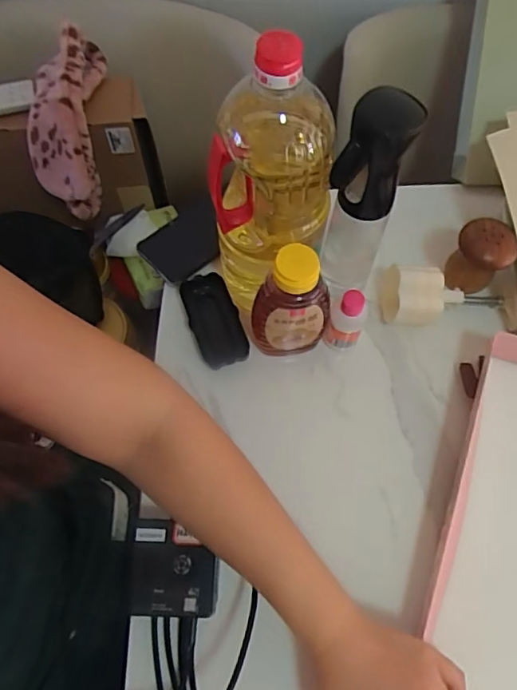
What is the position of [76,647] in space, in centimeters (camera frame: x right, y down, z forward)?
(-16.2, 26.8, 45.6)

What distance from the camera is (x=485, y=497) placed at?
21.69 inches

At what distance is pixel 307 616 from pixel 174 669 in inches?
5.38

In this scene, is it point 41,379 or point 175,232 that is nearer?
point 41,379

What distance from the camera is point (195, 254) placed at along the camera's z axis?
0.611 meters

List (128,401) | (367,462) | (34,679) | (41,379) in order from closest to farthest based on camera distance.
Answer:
(41,379)
(128,401)
(34,679)
(367,462)

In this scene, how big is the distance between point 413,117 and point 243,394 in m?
0.319

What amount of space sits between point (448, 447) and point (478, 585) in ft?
0.468

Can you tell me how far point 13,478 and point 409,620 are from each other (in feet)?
1.214

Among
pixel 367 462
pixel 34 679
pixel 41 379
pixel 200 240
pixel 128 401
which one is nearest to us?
pixel 41 379

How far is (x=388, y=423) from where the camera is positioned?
54.0cm

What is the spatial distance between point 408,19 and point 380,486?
0.621 metres

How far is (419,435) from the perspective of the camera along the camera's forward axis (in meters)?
0.537

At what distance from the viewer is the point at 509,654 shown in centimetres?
49.1

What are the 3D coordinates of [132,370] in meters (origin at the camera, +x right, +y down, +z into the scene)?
(-0.093, 0.019, 0.376)

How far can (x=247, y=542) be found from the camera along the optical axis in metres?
0.396

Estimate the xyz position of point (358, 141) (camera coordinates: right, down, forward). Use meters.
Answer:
(0.080, -0.161, 0.408)

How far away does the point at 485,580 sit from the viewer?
0.527 m

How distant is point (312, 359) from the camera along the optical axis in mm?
572

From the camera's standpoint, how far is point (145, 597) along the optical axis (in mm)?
428

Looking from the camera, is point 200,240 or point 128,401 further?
point 200,240

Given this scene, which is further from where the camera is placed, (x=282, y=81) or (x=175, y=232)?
(x=175, y=232)

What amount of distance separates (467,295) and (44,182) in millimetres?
553
